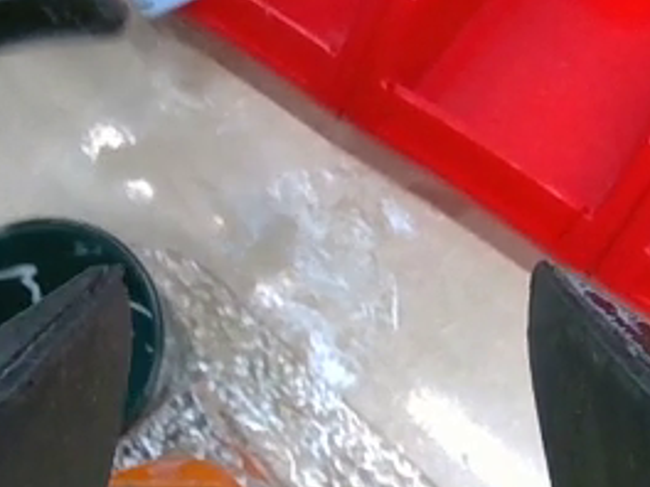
Does the surface at (x=23, y=102) lie beyond 11 inches of the camera?
Yes.
is the camera less than 30 inches away from the surface at (x=360, y=461)
Yes.
Does the gap between the lens and the surface at (x=178, y=483) exceed 22 inches?
No.
Please compute the straight-line distance between the surface at (x=87, y=333) and the surface at (x=180, y=205). Give it in inches. Leave out the unit.
12.2
What is the depth value of the surface at (x=65, y=197) in inches? Leave out the unit.
17.2
